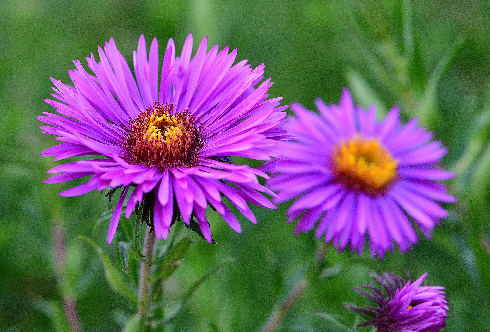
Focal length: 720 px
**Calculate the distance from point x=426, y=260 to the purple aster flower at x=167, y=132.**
77 millimeters

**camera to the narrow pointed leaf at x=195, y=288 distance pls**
119 millimeters

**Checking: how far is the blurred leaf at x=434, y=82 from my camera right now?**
159 millimeters

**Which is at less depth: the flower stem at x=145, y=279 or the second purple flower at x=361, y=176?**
the flower stem

